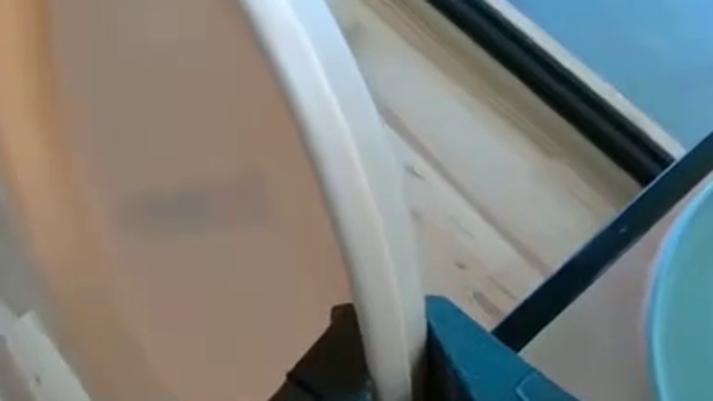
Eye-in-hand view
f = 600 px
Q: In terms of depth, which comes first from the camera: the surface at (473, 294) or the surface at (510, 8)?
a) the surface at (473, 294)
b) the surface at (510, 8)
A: a)
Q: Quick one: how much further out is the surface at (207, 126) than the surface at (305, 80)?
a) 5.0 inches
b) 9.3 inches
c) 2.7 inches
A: c)
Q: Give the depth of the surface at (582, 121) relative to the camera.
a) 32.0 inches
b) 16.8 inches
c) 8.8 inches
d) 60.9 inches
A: b)
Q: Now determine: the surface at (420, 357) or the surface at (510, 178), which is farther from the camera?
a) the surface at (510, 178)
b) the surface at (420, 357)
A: a)
